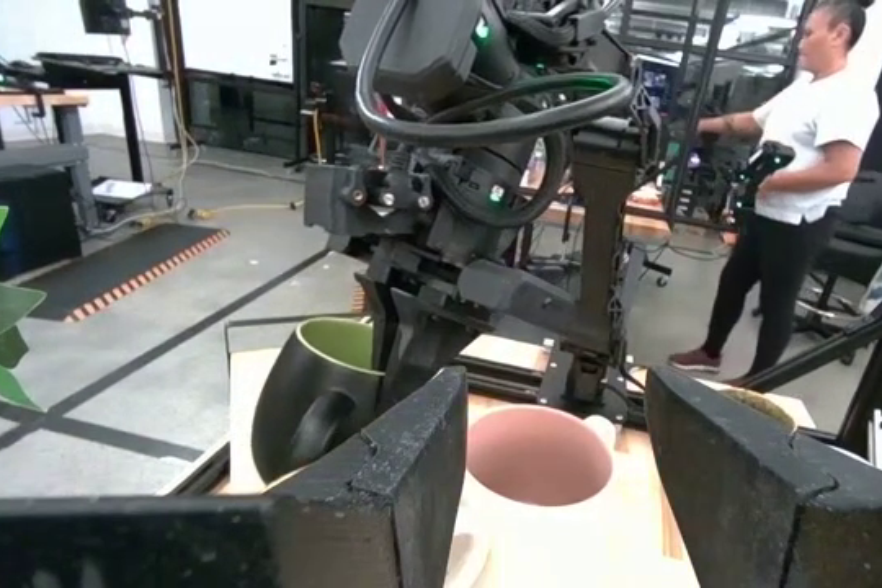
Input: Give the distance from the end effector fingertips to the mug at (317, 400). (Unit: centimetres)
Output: The gap is 24.1 centimetres.
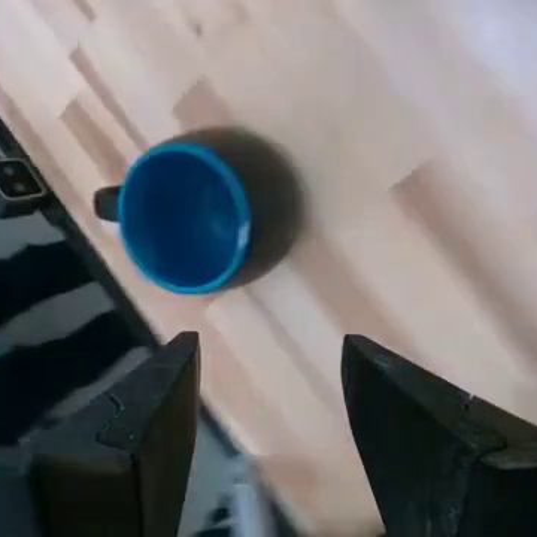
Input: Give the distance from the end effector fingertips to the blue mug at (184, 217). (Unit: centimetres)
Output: The gap is 24.5 centimetres.
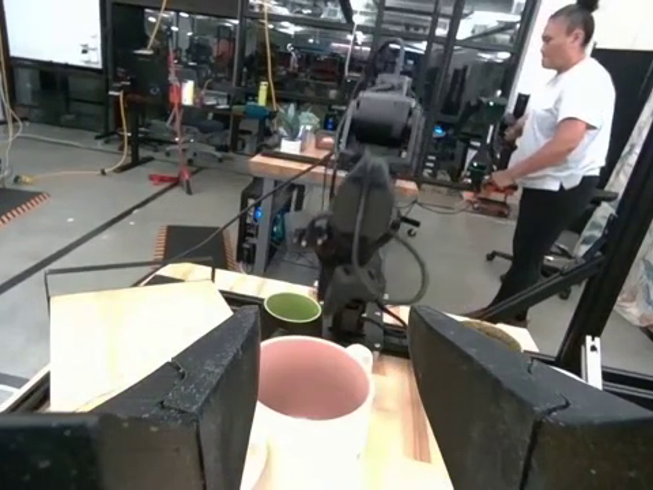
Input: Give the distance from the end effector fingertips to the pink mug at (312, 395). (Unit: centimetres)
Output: The gap is 26.7 centimetres.
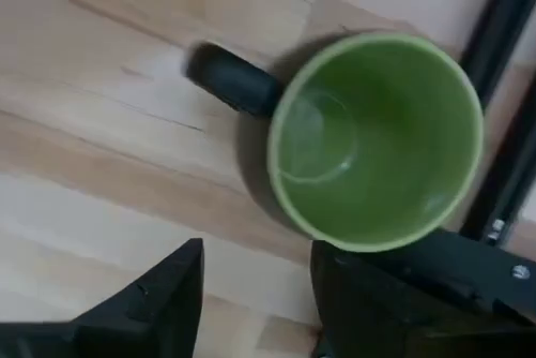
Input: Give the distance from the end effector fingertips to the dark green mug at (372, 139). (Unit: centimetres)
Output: The gap is 16.5 centimetres.
